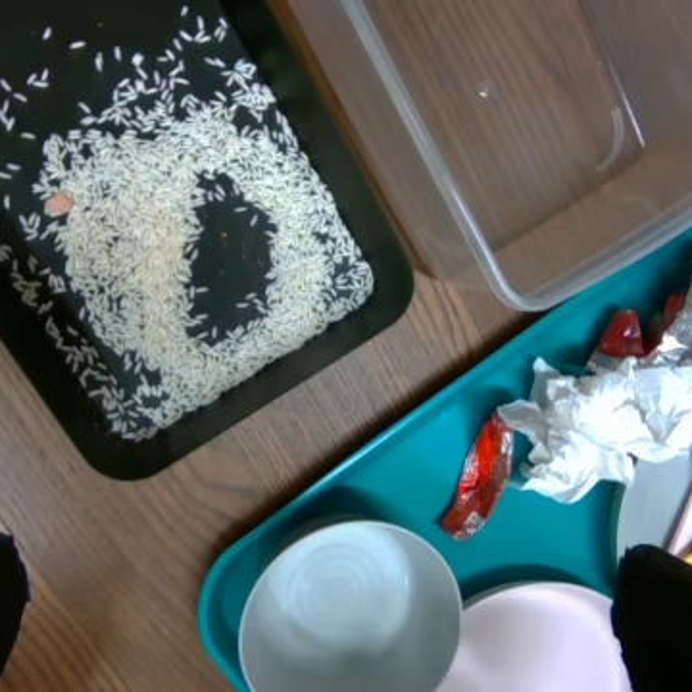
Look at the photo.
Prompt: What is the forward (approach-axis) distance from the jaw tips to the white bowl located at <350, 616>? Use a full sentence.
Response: To be level with the white bowl located at <350, 616>, the gripper must still advance 19.3 cm.

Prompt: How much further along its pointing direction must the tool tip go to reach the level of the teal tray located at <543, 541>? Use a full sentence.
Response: The approach depth from the fingertips to the teal tray is about 23.1 cm.

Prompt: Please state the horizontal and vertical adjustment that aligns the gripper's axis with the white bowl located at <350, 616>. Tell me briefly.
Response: The gripper should go 1.8 cm right and 23.5 cm down.

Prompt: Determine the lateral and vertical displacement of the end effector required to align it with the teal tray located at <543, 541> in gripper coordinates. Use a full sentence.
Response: It's 14.2 cm right and 21.2 cm down in the gripper's frame.

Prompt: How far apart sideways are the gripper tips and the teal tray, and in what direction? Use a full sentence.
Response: Seen from the wrist camera, the teal tray is offset from the fingertips by 14.2 cm right.

